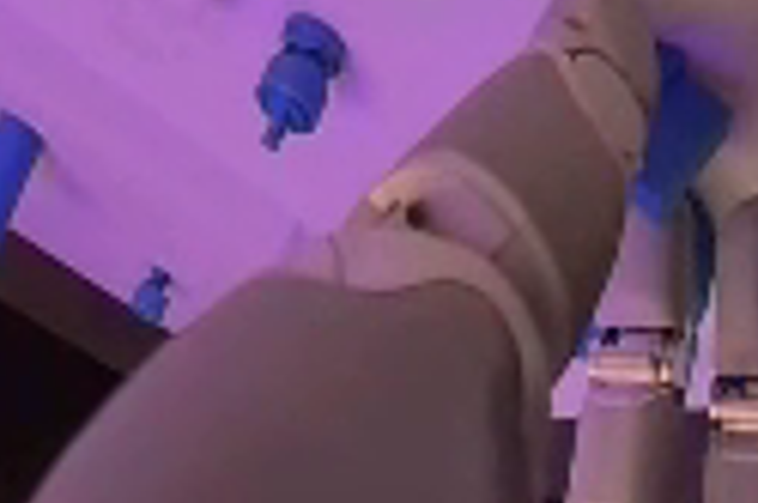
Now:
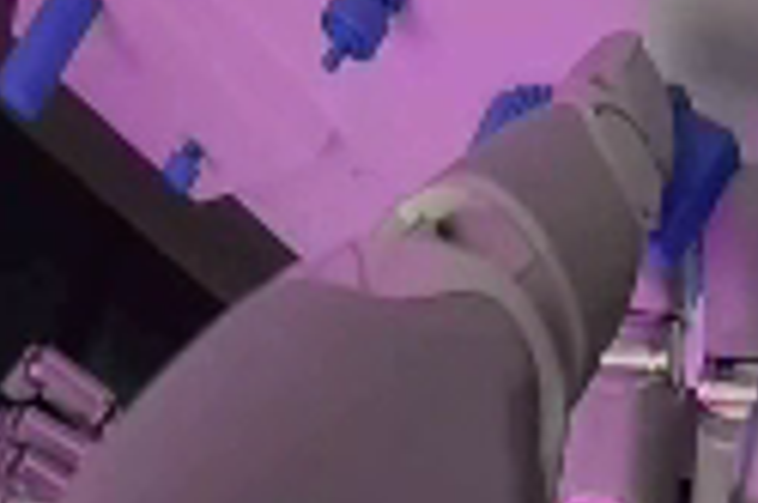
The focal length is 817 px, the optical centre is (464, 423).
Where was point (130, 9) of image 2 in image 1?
[72, 142]
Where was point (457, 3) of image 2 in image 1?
[394, 38]
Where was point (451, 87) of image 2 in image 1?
[402, 126]
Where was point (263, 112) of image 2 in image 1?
[222, 220]
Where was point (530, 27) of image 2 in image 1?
[473, 33]
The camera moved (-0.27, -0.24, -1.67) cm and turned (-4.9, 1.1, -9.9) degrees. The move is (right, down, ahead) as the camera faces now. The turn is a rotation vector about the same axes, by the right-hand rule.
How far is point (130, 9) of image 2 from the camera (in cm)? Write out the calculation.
Same point in image 1: (72, 142)
Lens distortion: too large to triangulate
Estimated depth ≈ 22.0 cm
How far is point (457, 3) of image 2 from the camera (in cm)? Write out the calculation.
Same point in image 1: (394, 38)
Lens distortion: too large to triangulate
Estimated depth ≈ 15.8 cm
